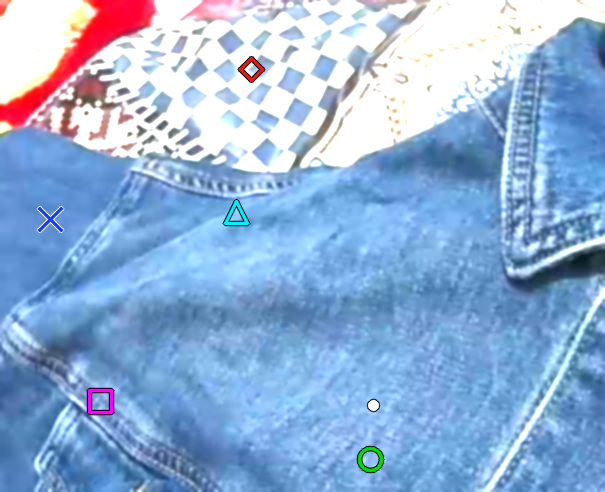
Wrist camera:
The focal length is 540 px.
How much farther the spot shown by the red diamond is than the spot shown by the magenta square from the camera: 11.7 centimetres.
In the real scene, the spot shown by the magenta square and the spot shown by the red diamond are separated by 20.8 centimetres, point to point.
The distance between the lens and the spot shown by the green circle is 14.3 centimetres.
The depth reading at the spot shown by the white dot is 15.4 centimetres.
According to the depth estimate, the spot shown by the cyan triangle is 23.4 centimetres from the camera.
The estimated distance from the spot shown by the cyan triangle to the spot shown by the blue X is 11.3 centimetres.
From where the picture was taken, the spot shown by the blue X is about 27.0 centimetres away.
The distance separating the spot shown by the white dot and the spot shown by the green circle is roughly 1.7 centimetres.
